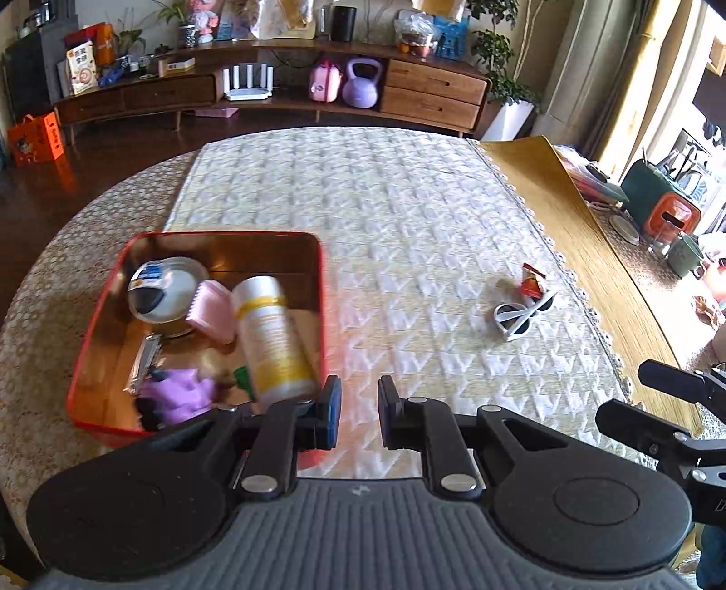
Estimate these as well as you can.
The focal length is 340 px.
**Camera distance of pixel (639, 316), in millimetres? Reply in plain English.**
Looking through the camera, pixel (639, 316) is about 387 mm away.

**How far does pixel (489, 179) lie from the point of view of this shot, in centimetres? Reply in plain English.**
In camera coordinates, pixel (489, 179) has a depth of 54.3 cm.

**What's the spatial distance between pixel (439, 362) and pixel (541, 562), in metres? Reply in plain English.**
distance from pixel (439, 362) to pixel (541, 562) is roughly 0.265 m

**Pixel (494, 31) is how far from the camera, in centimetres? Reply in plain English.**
The camera sees pixel (494, 31) at a depth of 126.8 cm.

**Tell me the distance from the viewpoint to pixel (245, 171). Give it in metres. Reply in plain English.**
The distance between the lens and pixel (245, 171) is 0.452 m.

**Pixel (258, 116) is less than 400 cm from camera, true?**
yes

